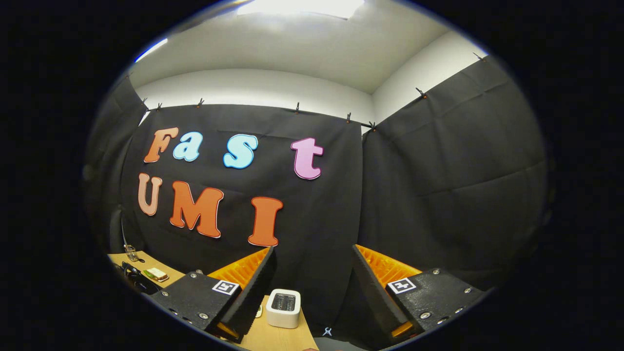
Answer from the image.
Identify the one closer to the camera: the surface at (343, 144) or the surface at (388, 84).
The surface at (343, 144)

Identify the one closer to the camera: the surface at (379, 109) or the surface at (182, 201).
The surface at (182, 201)

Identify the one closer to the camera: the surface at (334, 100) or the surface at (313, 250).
The surface at (313, 250)

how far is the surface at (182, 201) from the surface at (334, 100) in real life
Approx. 88.0 inches

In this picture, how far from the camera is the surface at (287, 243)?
Approx. 31.9 inches

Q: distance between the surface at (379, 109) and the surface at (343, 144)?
Approx. 56.8 inches

